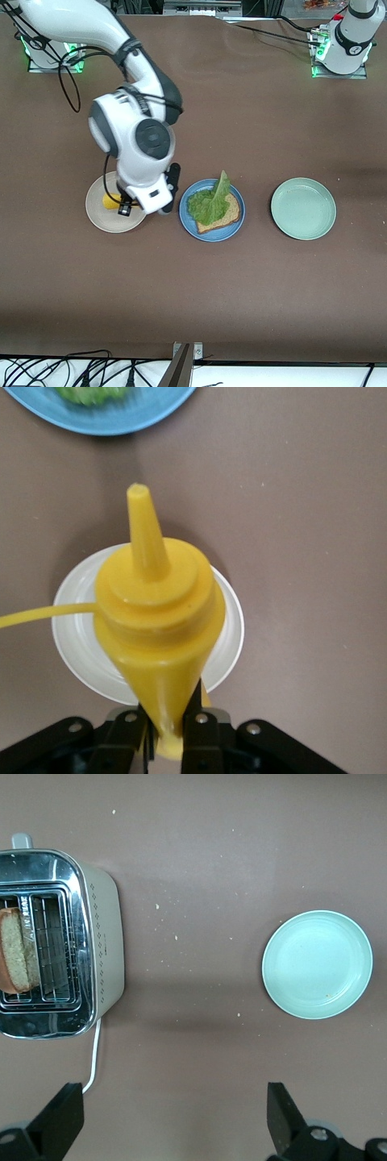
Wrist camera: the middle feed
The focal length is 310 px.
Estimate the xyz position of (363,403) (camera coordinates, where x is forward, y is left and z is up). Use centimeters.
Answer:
(26.9, -14.8, 15.5)

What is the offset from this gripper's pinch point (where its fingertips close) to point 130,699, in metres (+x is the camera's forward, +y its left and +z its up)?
(0.200, 0.065, -0.078)

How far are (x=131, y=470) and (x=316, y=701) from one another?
36.3 cm

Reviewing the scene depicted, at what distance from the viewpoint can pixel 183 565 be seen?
0.096 metres

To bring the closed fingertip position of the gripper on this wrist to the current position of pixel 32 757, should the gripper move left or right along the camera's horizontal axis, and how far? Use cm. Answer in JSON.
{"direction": "left", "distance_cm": 4.0}

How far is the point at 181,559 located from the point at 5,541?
0.278 m

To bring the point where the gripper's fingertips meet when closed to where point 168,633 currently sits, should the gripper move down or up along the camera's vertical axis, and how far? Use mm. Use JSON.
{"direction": "up", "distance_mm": 45}

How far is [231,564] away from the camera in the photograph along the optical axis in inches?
12.83

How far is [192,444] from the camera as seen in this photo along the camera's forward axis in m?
0.278

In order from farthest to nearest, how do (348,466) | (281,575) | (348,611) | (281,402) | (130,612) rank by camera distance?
(348,611)
(281,575)
(348,466)
(281,402)
(130,612)

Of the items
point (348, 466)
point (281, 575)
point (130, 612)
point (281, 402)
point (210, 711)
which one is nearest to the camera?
point (130, 612)

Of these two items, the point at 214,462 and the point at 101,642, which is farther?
the point at 214,462

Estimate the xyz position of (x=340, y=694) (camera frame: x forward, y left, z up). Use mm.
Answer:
(406, -193, -151)

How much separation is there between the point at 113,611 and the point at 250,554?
0.806 feet

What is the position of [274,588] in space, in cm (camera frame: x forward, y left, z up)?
(33.9, -8.8, -0.8)

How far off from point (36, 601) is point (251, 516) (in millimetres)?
242

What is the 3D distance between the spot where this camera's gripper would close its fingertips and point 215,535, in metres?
0.185

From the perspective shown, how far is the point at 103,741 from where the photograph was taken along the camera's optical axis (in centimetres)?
11.0

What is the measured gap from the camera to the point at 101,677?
357 mm

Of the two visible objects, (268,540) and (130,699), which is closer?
(268,540)

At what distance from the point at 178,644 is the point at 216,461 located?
0.753ft

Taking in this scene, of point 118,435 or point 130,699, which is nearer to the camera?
point 118,435

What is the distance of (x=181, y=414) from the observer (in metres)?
0.268

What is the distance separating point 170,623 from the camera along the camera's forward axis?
0.091 meters

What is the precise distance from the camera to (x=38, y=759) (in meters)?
0.094

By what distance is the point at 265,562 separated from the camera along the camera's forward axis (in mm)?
327

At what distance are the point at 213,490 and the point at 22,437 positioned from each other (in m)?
0.174
